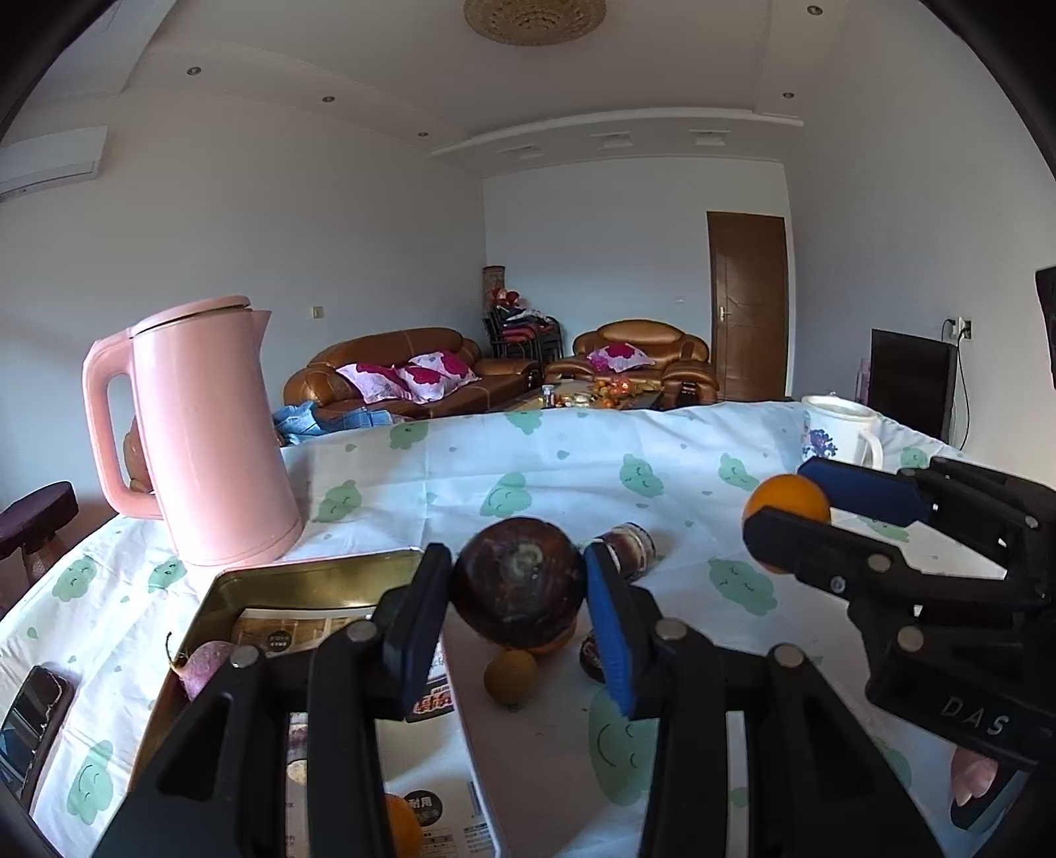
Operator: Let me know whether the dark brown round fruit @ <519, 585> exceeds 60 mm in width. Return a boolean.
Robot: False
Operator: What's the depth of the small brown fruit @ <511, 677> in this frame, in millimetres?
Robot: About 174 mm.
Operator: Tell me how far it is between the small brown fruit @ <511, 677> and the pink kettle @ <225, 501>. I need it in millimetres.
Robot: roughly 263 mm
